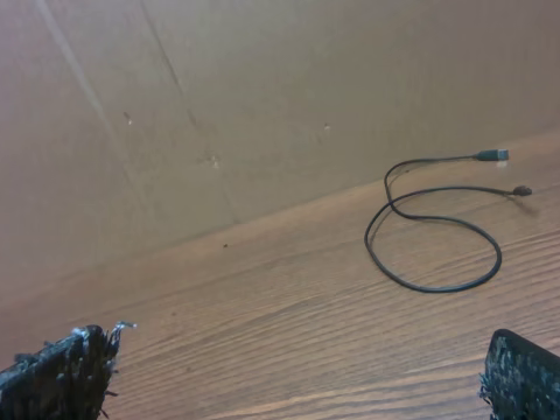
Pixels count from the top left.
In the actual world, the spot at pixel x=48, y=298 is how far from the spot at pixel x=156, y=264? Reply in plain English.
Answer:
Looks like 8.5 inches.
Looking at this photo, is the spot at pixel x=482, y=144 or the spot at pixel x=48, y=298 farther from where the picture was taken? Reply in plain English.
Answer:
I think the spot at pixel x=48, y=298.
Depth-wise, the spot at pixel x=92, y=130 or the spot at pixel x=550, y=62: which comes first? Reply in plain English.
Answer:
The closer one is the spot at pixel x=550, y=62.
